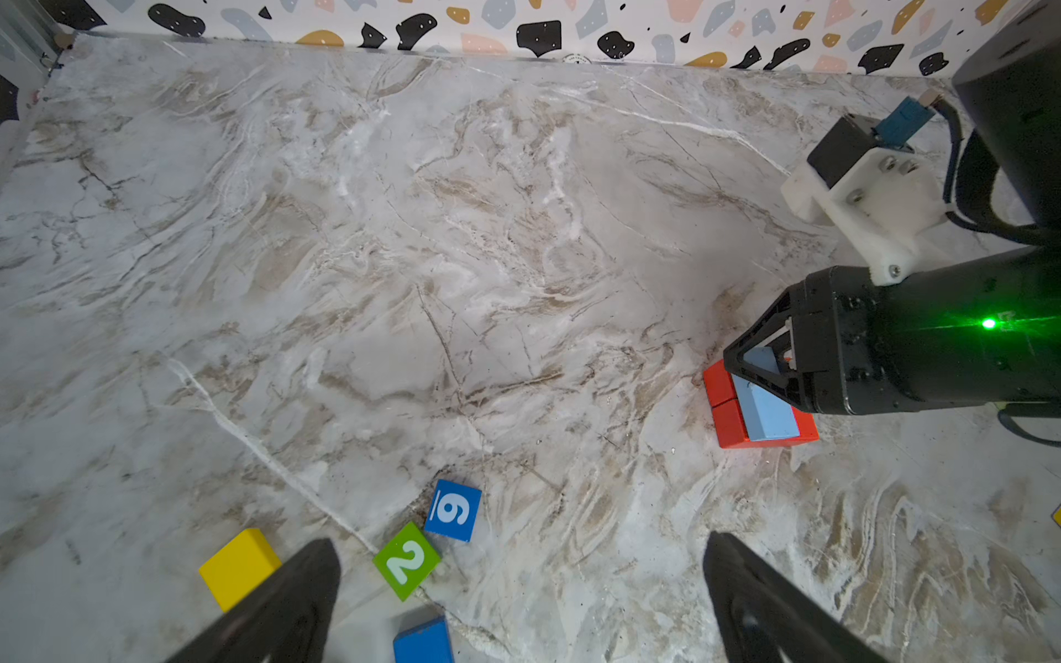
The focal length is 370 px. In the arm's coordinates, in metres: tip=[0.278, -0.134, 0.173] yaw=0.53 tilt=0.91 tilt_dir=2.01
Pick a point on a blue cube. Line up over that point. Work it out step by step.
Blue cube: pixel (453, 511)
Going straight down, the gripper lands at: (489, 548)
Offset right in the picture ≈ -0.023 m
Offset up in the picture ≈ 0.019 m
Picture right, in the arm's axes = (cos(yaw), sin(yaw)) = (cos(0.53), sin(0.53)) = (0.863, 0.506)
Picture up, in the arm's axes = (-sin(yaw), cos(yaw)) = (-0.506, 0.863)
Move = offset right × picture right + offset up × picture up = -0.023 × (0.863, 0.506) + 0.019 × (-0.506, 0.863) = (-0.029, 0.005) m
Goal = tip + move = (0.278, -0.134) + (-0.029, 0.005) = (0.249, -0.129) m
Distance to move = √((-0.029)² + 0.005²) = 0.029 m
Lined up before the move (within 0.02 m)? 0.029 ≥ 0.02, so no
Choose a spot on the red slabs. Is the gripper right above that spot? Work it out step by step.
Red slabs: pixel (727, 427)
Going straight down, the gripper lands at: (489, 548)
Offset right in the picture ≈ 0.177 m
Offset up in the picture ≈ 0.075 m
Picture right, in the arm's axes = (cos(yaw), sin(yaw)) = (cos(0.53), sin(0.53)) = (0.863, 0.506)
Picture up, in the arm's axes = (-sin(yaw), cos(yaw)) = (-0.506, 0.863)
Move = offset right × picture right + offset up × picture up = 0.177 × (0.863, 0.506) + 0.075 × (-0.506, 0.863) = (0.115, 0.154) m
Goal = tip + move = (0.278, -0.134) + (0.115, 0.154) = (0.393, 0.020) m
Distance to move = √(0.115² + 0.154²) = 0.192 m
Lined up (within 0.02 m)? 0.192 ≥ 0.02, so no
